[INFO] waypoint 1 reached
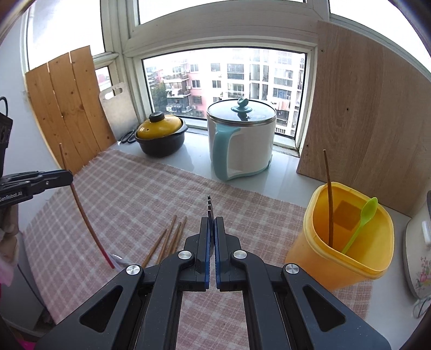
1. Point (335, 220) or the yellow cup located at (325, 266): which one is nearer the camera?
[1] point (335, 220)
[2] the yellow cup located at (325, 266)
2
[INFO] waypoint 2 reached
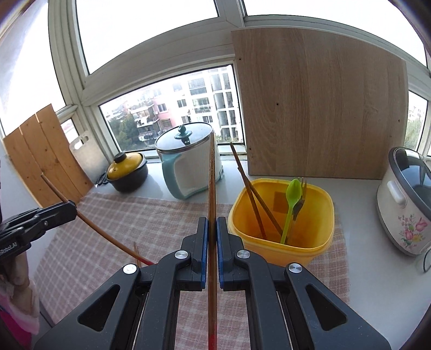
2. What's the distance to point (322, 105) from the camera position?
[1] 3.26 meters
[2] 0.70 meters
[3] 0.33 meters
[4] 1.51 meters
3
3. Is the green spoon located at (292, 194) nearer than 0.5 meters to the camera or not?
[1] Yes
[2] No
1
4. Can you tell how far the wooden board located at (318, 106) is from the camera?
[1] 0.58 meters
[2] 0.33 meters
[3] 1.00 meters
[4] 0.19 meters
2
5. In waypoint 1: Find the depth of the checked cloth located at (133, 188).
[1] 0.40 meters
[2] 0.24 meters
1
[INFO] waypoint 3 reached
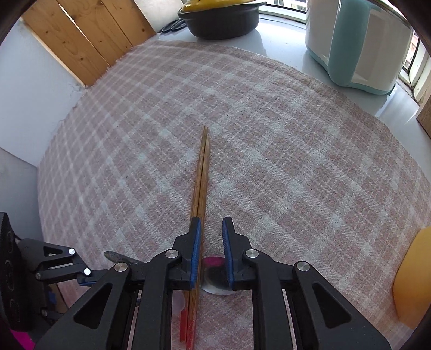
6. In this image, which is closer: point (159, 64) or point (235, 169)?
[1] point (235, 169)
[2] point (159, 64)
1
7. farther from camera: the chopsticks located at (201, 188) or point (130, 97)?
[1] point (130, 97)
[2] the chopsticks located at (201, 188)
1
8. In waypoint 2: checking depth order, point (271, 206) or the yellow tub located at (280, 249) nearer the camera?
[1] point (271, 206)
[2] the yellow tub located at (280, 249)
2
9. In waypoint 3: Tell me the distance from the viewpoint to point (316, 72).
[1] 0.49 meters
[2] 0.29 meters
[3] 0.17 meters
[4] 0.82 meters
3
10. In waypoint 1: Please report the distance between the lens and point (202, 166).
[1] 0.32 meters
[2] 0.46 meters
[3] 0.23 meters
2
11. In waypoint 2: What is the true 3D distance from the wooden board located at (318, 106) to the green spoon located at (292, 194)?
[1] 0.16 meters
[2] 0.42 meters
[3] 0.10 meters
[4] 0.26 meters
4
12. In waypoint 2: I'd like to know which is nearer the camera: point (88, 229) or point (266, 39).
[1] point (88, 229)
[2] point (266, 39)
2
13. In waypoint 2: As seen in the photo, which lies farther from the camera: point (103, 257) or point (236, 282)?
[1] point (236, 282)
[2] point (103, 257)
2
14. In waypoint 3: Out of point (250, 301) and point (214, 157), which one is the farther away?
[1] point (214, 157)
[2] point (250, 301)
1
